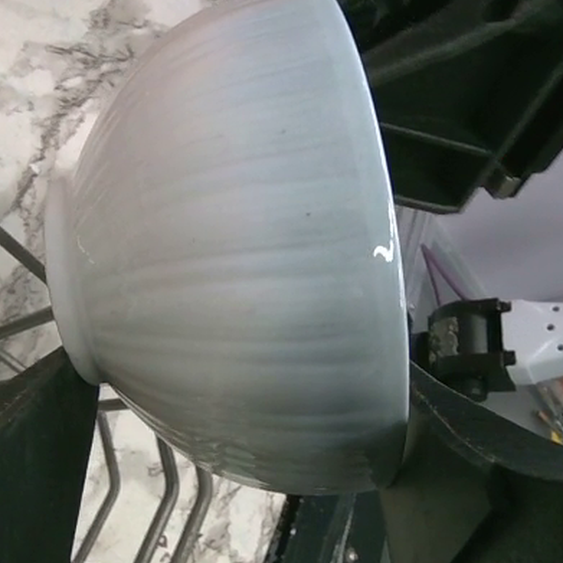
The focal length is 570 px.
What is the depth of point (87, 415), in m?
0.093
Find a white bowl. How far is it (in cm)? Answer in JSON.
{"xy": [226, 285], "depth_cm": 9.2}
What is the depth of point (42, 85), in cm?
38.5
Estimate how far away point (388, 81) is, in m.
0.149
